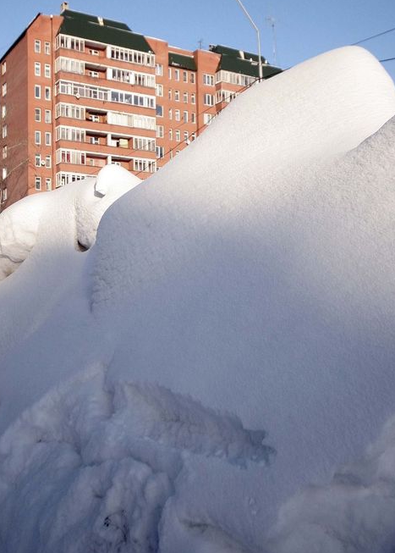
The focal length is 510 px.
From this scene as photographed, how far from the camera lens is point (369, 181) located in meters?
3.34

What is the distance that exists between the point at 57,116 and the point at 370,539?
4153cm

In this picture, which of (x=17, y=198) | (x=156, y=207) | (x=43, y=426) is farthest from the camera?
(x=17, y=198)

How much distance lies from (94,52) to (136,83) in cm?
438

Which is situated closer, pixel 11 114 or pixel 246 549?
pixel 246 549

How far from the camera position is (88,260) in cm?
536

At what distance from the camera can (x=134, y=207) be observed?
4.76 metres

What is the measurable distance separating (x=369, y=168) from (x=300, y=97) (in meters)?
1.82

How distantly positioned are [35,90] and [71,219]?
37.2 metres

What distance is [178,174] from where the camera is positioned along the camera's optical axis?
4973mm

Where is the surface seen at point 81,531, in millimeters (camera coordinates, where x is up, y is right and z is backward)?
(-1408, -641, -2771)

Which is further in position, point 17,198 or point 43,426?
point 17,198

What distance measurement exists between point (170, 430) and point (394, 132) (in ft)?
7.80

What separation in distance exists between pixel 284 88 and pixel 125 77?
42.4 m

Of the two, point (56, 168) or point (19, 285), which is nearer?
point (19, 285)

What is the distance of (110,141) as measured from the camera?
42513 millimetres

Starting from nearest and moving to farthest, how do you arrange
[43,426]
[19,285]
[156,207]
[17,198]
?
1. [43,426]
2. [156,207]
3. [19,285]
4. [17,198]

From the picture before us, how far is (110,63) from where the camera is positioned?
4250cm

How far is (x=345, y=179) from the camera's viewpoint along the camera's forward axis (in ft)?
11.5

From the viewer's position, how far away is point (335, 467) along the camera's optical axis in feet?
7.16

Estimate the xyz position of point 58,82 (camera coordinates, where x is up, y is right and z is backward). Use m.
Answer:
(14.98, -10.75, -39.47)

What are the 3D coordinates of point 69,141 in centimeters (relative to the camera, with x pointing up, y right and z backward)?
(1047, -989, -3939)

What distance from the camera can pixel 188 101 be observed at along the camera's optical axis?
51.4m
